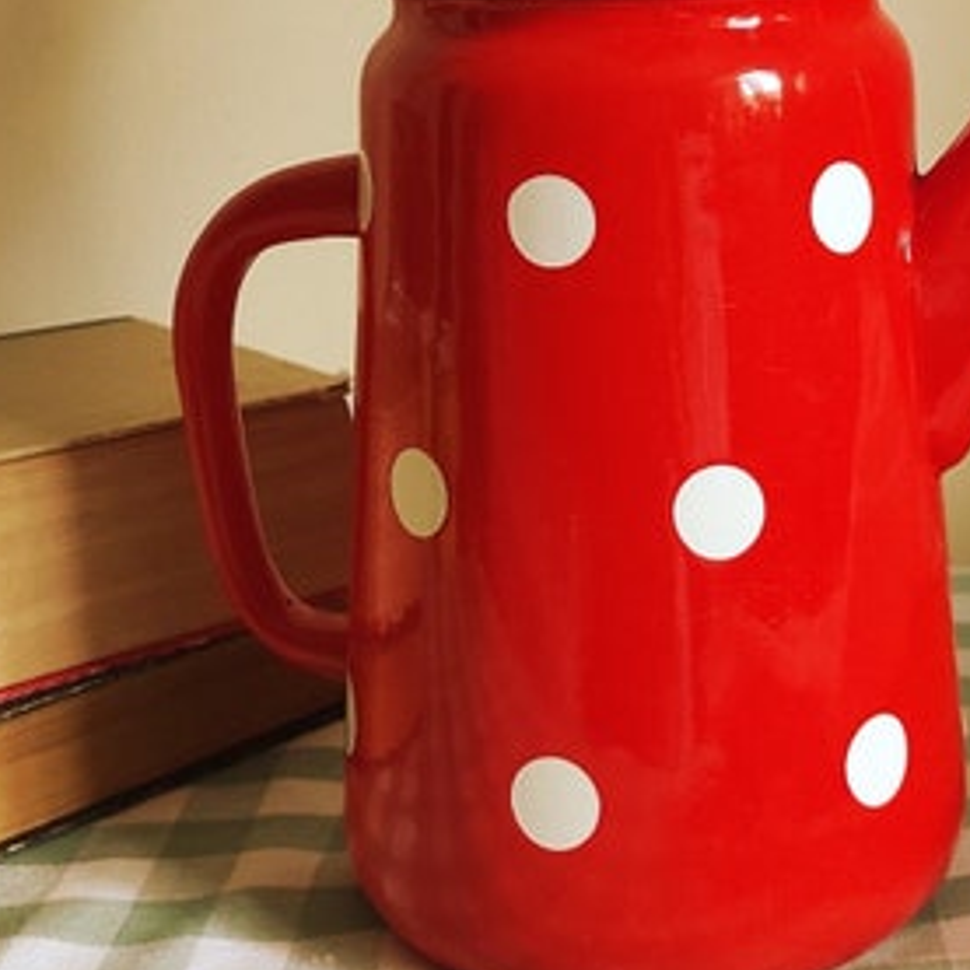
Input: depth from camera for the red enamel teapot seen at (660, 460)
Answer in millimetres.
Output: 559 millimetres
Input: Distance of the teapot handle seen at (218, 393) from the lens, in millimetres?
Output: 618 millimetres
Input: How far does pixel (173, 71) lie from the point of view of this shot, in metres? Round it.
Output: 0.80 metres
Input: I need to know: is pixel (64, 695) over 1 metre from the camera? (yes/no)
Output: No
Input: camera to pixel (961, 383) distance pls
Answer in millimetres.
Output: 614 millimetres
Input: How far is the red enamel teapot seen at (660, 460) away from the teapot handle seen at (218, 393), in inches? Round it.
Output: 5 inches
